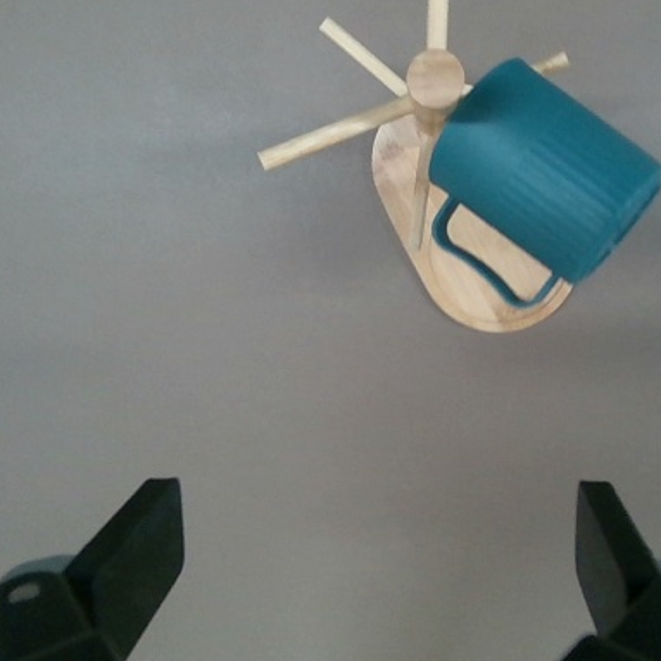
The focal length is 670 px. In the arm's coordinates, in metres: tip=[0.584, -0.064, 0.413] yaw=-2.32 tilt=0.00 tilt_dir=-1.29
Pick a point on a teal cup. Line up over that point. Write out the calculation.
Teal cup: pixel (525, 156)
Going straight down, the gripper lands at: (409, 298)
Gap right in the picture ≈ 0.061 m
Gap up in the picture ≈ 0.100 m
Picture right, in the arm's axes = (cos(yaw), sin(yaw)) = (cos(-2.32), sin(-2.32)) = (-0.681, -0.732)
Picture up, in the arm's axes = (-sin(yaw), cos(yaw)) = (0.732, -0.681)
Move = gap right × picture right + gap up × picture up = 0.061 × (-0.681, -0.732) + 0.100 × (0.732, -0.681) = (0.032, -0.113) m
Goal = tip + move = (0.584, -0.064) + (0.032, -0.113) = (0.616, -0.177) m
Length of the move = √(0.032² + (-0.113)²) = 0.117 m
Already lined up (within 0.02 m)? 0.117 ≥ 0.02, so no
